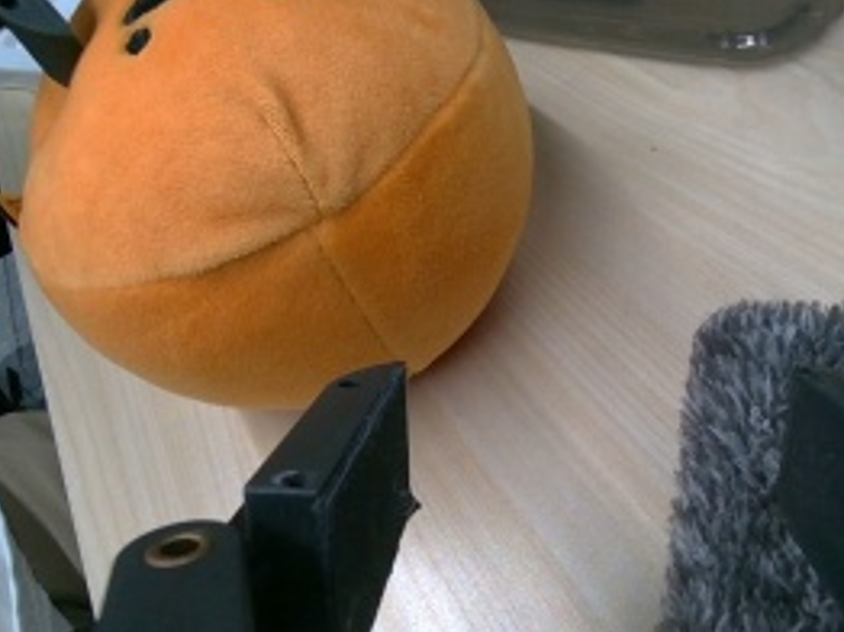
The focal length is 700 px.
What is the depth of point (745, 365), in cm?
12.5
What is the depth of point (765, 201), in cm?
19.2
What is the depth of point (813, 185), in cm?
19.0
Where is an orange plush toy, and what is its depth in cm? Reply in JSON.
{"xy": [278, 178], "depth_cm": 12.0}
